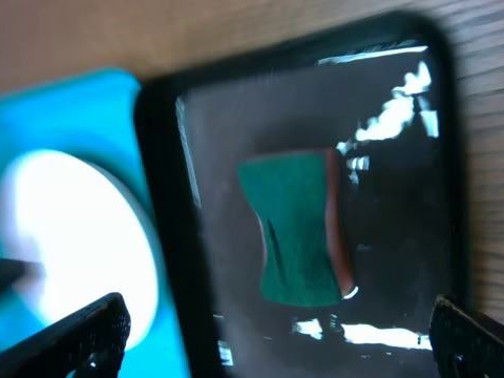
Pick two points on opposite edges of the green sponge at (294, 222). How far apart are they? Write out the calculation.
Actual size ≈ 9.4 cm
Opposite edges: (286, 154), (305, 306)
Size in the image = √((305 - 286)² + (306 - 154)²) = 153 px
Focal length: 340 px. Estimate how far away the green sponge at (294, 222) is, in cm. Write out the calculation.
Distance from the camera = focal length · actual size / size in the image = 340 · 9.4 / 153 = 20.9 cm
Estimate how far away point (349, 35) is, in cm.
18.8
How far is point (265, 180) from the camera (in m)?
0.20
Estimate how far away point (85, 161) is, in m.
0.28
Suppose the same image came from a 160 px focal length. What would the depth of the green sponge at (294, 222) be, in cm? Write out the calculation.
Distance from the camera = focal length · actual size / size in the image = 160 · 9.4 / 153 = 9.8 cm
